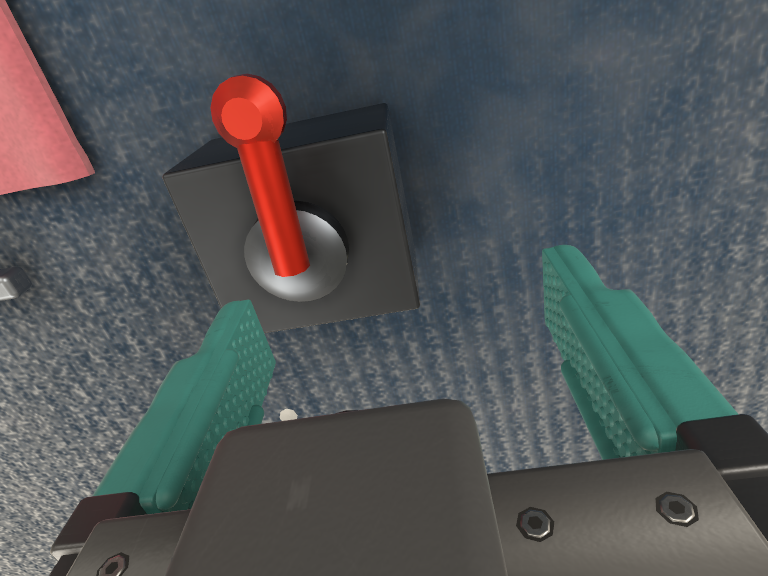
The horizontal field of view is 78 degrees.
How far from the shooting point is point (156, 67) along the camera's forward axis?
0.242m

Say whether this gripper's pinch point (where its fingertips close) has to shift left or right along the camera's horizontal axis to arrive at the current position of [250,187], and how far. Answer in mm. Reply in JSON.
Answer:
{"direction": "left", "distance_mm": 56}

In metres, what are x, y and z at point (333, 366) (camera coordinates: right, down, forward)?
(-0.037, 0.057, 0.341)

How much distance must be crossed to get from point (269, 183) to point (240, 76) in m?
0.037

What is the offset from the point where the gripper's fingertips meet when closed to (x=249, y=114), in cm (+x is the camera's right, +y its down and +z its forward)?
(-5.1, -6.7, 0.4)

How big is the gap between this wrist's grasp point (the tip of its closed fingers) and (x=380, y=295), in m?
0.076

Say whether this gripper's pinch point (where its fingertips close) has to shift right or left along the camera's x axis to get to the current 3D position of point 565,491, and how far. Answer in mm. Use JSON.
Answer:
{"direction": "right", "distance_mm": 20}

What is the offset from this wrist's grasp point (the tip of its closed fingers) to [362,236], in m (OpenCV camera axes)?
(-0.015, -0.031, 0.059)

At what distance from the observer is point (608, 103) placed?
0.247 metres

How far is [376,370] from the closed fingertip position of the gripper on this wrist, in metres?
0.192

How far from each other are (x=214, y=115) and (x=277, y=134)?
22mm

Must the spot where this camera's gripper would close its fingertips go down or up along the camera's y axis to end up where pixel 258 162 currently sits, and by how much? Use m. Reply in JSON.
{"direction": "up", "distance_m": 0.053}

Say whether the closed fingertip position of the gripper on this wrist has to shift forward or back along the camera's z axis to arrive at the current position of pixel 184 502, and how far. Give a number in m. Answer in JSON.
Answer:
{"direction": "back", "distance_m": 0.057}

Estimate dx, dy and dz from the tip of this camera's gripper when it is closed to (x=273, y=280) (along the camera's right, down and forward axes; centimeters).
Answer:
(-5.5, -1.1, 5.3)

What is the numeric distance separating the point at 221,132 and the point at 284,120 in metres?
0.023

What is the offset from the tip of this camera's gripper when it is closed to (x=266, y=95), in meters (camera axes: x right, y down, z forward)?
(-0.046, -0.074, 0.005)

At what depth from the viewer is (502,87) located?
0.244 m

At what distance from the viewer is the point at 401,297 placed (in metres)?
0.234

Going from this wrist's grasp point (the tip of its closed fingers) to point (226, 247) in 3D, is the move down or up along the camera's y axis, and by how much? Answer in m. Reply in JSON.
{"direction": "up", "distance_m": 0.026}

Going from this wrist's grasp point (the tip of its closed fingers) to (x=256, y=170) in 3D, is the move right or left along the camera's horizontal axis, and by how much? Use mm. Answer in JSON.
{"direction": "left", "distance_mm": 52}
